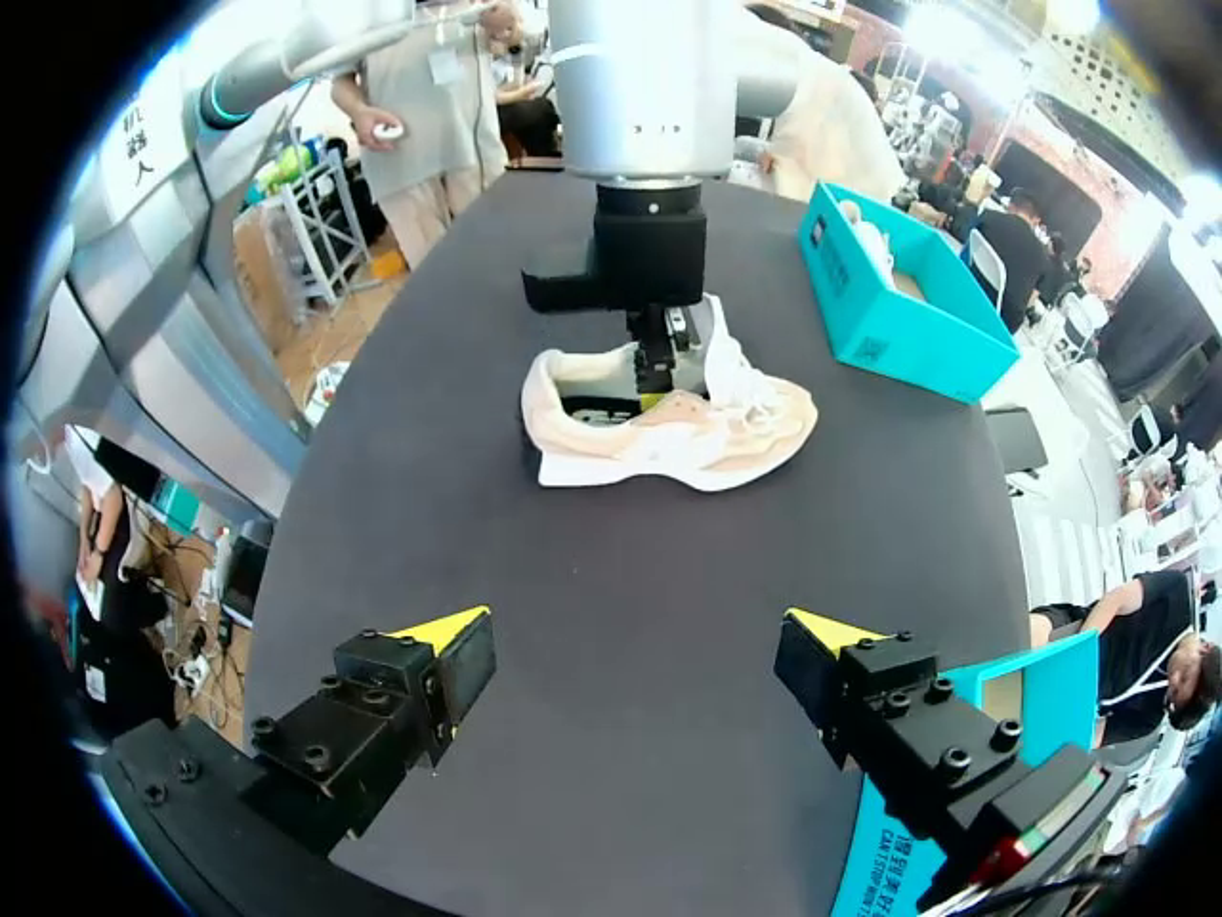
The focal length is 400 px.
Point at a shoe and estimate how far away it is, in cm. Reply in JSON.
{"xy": [722, 440], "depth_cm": 34.2}
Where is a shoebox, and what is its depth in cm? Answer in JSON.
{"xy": [927, 329], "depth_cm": 40.3}
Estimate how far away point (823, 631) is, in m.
0.088
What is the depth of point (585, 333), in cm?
46.6
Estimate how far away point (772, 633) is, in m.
0.327
